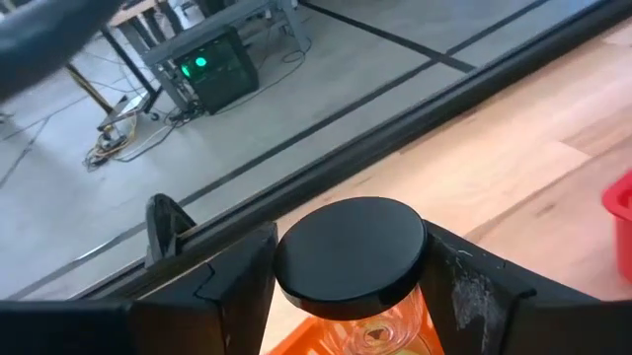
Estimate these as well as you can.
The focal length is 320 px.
[INFO] the surface at (326, 83) distance from lens: 2.29 m.
[INFO] the surface at (445, 54) distance from lens: 1.97 m.
[INFO] the surface at (346, 157)–the surface at (445, 54) distance: 2.03 m.
[INFO] the surface at (308, 293) z-depth: 0.08 m.
[INFO] the surface at (232, 104) observed depth: 2.68 m.
[INFO] sensor-to-surface at (346, 157) distance: 0.26 m.
